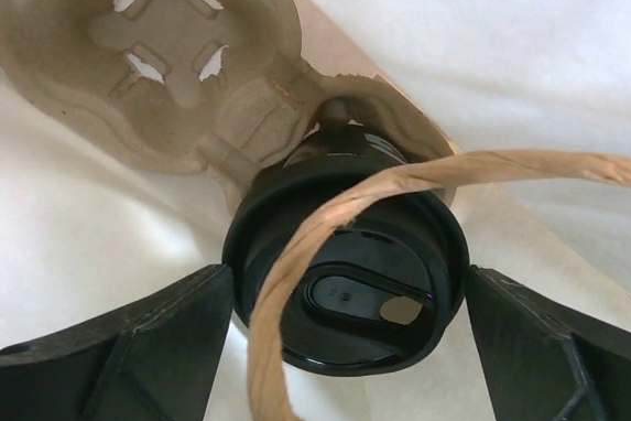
Compared with the fingertips, the coffee cup at x=363, y=305 sits off to the side by 0.008 m right.
From where the picture was taken, the coffee cup at x=363, y=305 is about 0.146 m away.
